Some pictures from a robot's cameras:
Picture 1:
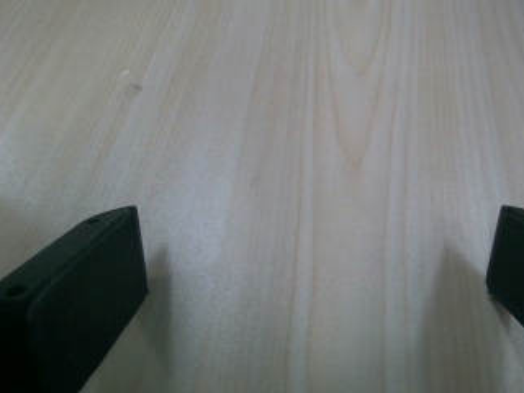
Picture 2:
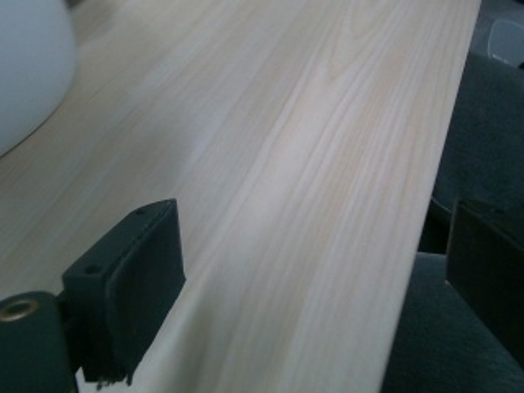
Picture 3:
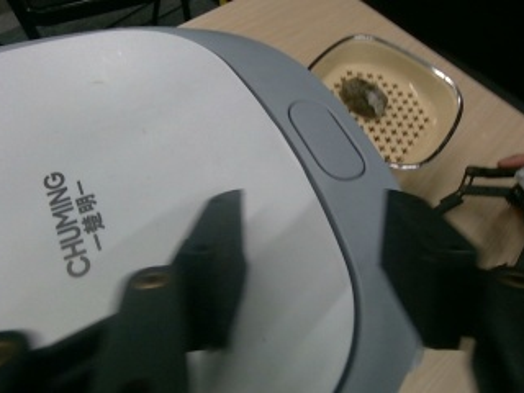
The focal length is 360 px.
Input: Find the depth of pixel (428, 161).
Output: 11.6 inches.
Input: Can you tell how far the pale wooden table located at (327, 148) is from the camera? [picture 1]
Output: 4.5 inches.
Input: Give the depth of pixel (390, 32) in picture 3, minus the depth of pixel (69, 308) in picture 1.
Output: 20.1 inches.
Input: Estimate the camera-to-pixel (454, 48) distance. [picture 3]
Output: 25.4 inches.
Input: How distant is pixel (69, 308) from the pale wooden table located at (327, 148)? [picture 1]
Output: 3.3 inches.
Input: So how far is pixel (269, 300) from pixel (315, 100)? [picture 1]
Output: 2.8 inches.
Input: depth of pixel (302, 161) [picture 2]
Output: 6.7 inches.
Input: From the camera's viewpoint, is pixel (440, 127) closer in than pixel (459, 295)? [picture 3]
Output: Nope.
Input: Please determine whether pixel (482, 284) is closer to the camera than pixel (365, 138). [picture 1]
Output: Yep.
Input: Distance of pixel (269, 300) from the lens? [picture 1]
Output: 3.7 inches.
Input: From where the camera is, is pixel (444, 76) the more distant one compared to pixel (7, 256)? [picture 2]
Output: Yep.
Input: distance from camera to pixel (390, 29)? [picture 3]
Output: 22.8 inches.
